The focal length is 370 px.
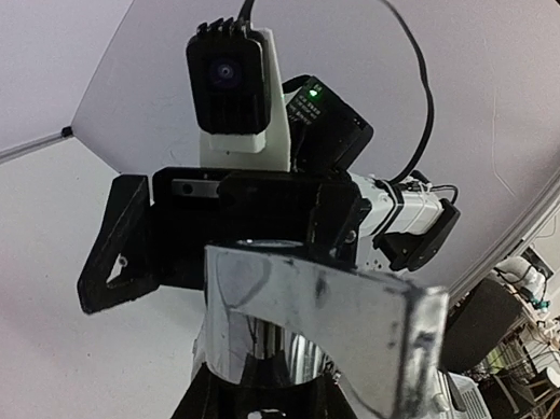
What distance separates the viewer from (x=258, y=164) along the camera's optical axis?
20.6 cm

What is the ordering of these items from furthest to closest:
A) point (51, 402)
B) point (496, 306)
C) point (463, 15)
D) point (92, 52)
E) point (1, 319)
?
point (496, 306) > point (92, 52) > point (463, 15) > point (1, 319) > point (51, 402)

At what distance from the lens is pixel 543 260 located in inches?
167.31

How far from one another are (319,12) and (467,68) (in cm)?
33.2

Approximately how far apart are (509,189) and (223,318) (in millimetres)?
862

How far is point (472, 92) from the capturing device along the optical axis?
68.0cm

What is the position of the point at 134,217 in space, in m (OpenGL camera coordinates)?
(-0.068, -0.004, -0.162)

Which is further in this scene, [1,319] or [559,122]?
[559,122]

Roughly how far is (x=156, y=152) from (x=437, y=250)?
659 mm

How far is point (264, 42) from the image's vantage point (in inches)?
5.96

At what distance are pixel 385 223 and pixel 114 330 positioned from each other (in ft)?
1.432

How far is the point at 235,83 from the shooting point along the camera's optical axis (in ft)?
0.533

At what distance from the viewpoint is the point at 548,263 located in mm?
4298

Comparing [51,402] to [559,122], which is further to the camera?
[559,122]

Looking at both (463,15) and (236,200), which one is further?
(463,15)

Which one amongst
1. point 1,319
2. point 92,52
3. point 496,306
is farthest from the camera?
point 496,306

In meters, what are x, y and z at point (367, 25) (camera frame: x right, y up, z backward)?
(0.181, 0.371, -0.667)

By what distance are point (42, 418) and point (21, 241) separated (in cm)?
30.4

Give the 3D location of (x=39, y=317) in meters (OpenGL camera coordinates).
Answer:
(-0.351, -0.164, -0.445)

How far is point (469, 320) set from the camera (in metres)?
1.361

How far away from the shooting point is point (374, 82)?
71.0 centimetres

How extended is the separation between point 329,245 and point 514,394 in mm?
2040

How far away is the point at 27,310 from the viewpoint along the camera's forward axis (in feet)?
1.438
